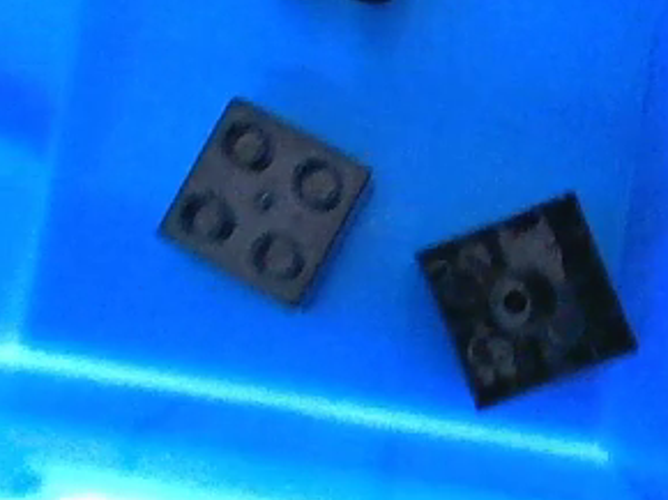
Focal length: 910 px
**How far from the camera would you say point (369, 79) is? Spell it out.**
Twenty centimetres.

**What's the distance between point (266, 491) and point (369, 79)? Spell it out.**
Ten centimetres.

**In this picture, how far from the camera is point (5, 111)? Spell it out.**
Eighteen centimetres.

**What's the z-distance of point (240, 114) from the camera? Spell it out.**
Eighteen centimetres.

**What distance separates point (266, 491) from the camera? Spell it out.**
Fourteen centimetres.

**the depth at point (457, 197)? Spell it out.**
Nineteen centimetres.

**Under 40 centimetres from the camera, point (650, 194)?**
Yep.

